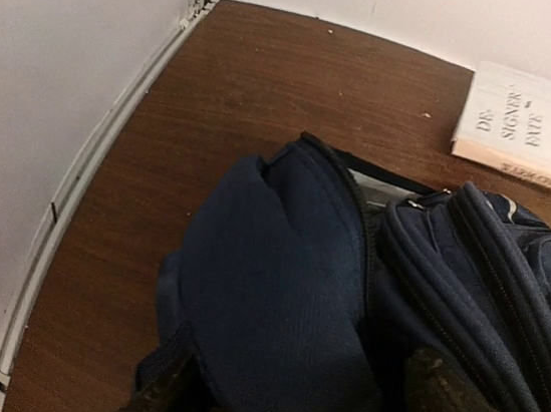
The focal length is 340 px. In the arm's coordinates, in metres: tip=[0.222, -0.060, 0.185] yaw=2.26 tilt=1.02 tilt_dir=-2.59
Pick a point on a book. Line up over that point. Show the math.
Book: pixel (547, 133)
Going straight down, the gripper lands at: (260, 380)
Error right in the image ≈ 0.312 m
Error up in the image ≈ 0.237 m
Image right, in the arm's axes = (cos(yaw), sin(yaw)) = (cos(2.26), sin(2.26)) = (-0.636, 0.772)
Image up, in the arm's axes = (-sin(yaw), cos(yaw)) = (-0.772, -0.636)
Move = error right × image right + error up × image up = 0.312 × (-0.636, 0.772) + 0.237 × (-0.772, -0.636) = (-0.381, 0.090) m
New position = tip + move = (0.222, -0.060) + (-0.381, 0.090) = (-0.159, 0.030) m
Distance to move = √((-0.381)² + 0.090²) = 0.391 m
Already lined up (within 0.02 m)? 0.391 ≥ 0.02, so no
